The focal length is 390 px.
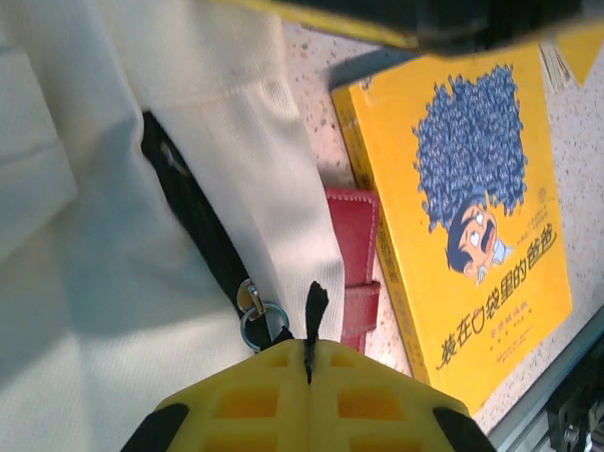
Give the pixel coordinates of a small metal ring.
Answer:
(259, 324)

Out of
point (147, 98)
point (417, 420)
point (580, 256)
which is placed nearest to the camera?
point (417, 420)

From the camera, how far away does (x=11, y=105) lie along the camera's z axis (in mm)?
86

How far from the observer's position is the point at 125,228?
0.369 feet

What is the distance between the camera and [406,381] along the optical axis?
0.071 meters

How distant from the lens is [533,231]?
0.246 m

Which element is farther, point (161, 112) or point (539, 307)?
point (539, 307)

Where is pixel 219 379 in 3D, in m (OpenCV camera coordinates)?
(-0.015, 0.028, 0.072)

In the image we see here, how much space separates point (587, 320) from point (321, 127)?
0.337 meters

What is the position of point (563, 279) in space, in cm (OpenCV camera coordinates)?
(18.7, 3.8, 27.5)

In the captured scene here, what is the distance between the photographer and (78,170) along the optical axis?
0.105 m

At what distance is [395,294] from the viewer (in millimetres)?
201

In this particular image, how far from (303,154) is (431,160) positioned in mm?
83

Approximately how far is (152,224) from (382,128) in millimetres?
106

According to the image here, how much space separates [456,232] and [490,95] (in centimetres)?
7.5

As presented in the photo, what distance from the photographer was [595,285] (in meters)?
0.352

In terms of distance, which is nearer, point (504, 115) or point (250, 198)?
point (250, 198)

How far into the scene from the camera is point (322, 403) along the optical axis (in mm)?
65
